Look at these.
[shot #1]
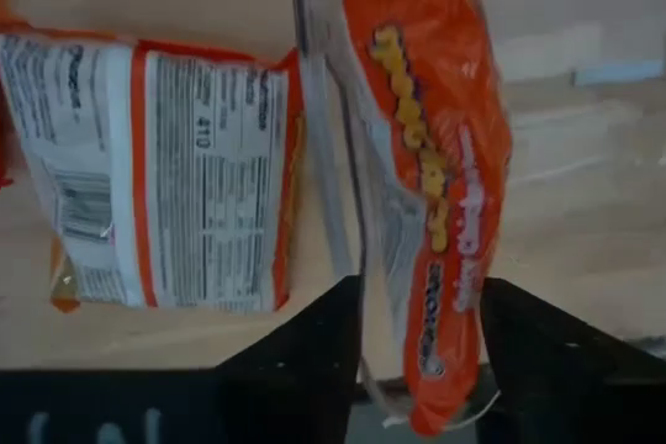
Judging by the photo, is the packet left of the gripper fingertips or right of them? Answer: left
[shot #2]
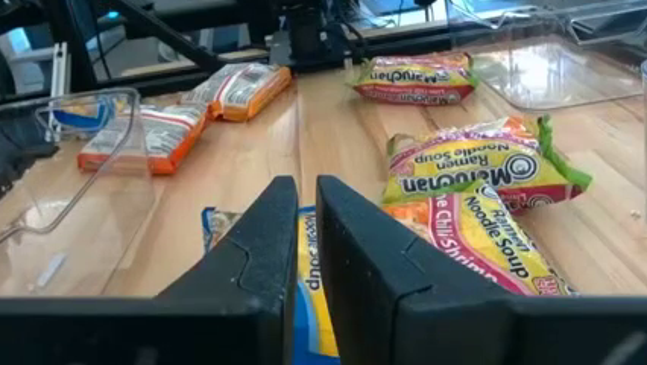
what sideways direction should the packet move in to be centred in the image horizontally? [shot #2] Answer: left
